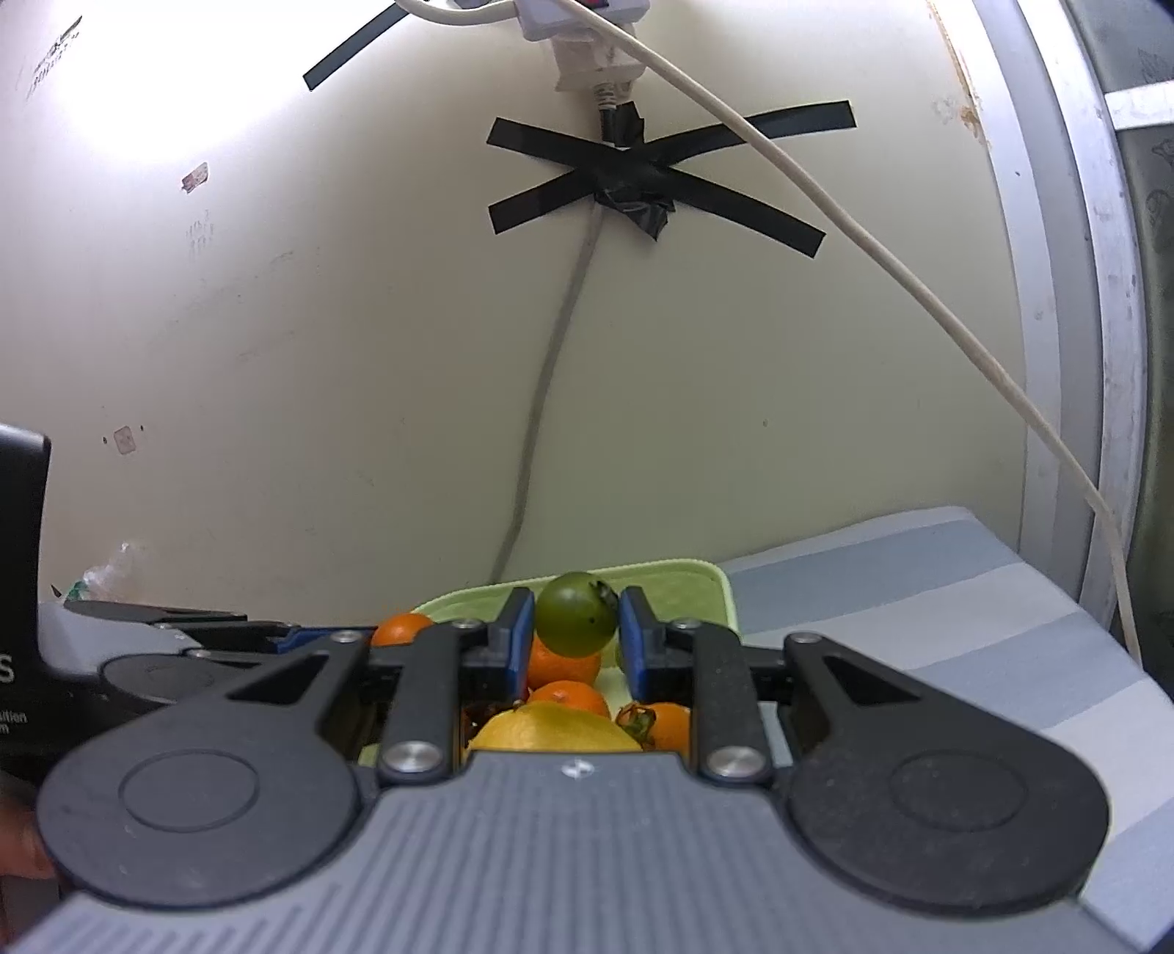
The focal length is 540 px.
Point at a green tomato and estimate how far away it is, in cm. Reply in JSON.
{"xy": [577, 610], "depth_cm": 13.8}
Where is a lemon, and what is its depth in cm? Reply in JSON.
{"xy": [540, 726], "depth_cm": 13.8}
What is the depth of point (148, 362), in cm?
36.2
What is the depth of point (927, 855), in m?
0.034
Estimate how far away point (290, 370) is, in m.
0.350
